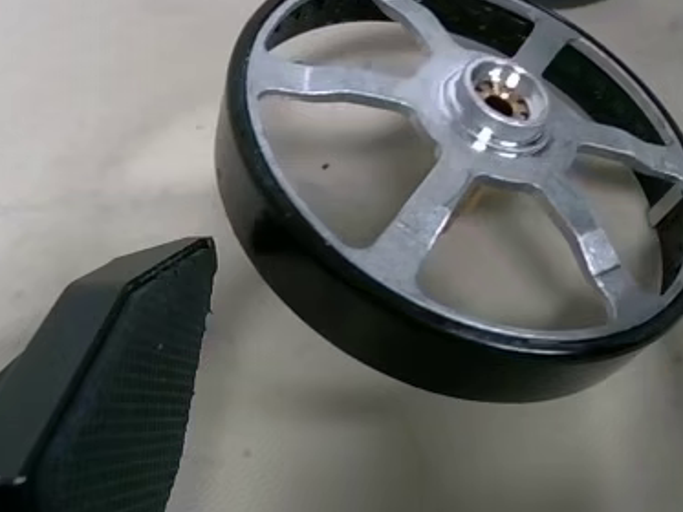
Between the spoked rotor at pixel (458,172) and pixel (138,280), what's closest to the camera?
Pixel (138,280).
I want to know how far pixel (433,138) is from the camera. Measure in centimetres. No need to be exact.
11 cm.
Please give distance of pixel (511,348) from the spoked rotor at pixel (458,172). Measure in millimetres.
27 mm.
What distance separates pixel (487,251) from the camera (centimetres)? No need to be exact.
13 cm.
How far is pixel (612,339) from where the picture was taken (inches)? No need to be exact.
4 in.
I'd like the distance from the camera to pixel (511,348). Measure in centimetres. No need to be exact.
9 cm.
